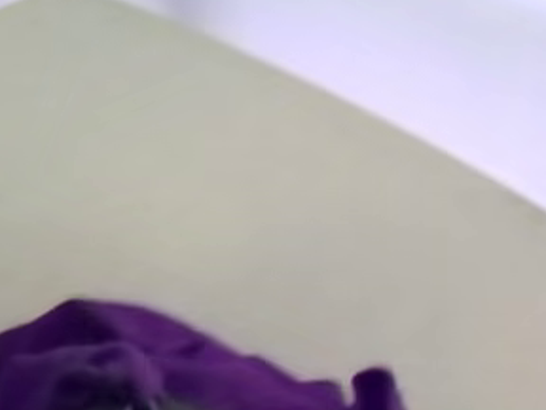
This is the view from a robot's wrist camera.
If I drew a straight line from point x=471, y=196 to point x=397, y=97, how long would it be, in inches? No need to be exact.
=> around 7 inches
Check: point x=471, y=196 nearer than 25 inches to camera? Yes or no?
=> yes
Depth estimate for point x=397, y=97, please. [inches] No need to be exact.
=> around 25 inches
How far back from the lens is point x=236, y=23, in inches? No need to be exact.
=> around 28 inches
